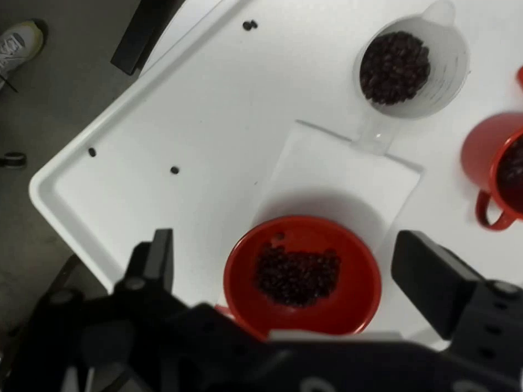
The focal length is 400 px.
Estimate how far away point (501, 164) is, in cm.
40.8
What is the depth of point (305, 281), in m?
0.49
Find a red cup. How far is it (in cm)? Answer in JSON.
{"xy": [487, 147], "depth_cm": 37.2}
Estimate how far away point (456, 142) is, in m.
0.42
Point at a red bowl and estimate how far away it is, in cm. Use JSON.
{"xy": [348, 298], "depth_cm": 46.8}
